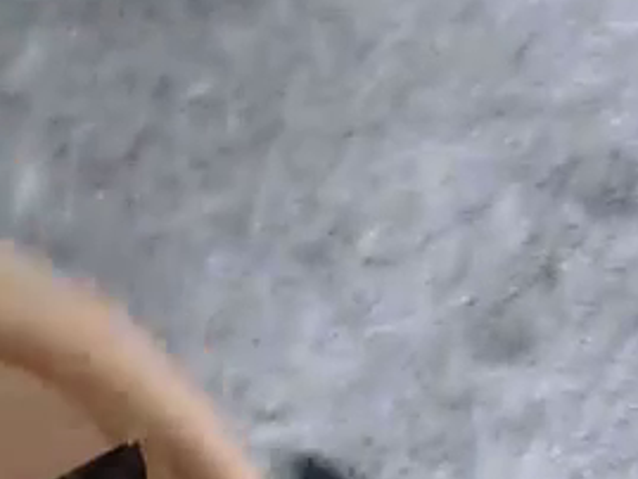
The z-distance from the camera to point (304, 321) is 183 mm.
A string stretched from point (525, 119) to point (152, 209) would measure 67 mm.
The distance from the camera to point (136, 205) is 177 mm.
